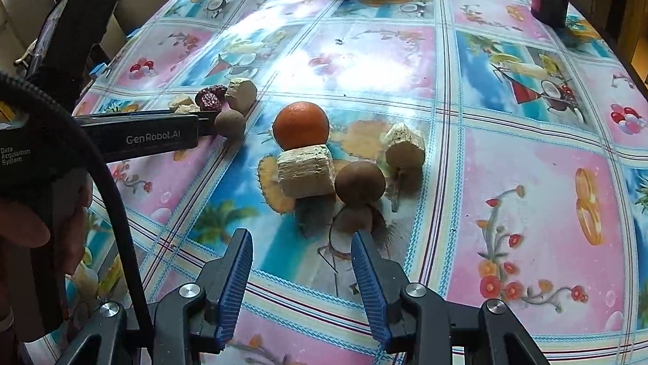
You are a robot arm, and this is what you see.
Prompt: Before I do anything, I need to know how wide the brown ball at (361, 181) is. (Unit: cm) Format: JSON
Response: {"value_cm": 2.6}

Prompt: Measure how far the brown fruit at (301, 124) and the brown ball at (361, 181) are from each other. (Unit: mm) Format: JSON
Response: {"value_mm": 48}

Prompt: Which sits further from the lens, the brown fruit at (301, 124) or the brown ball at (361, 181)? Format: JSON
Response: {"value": "brown fruit"}

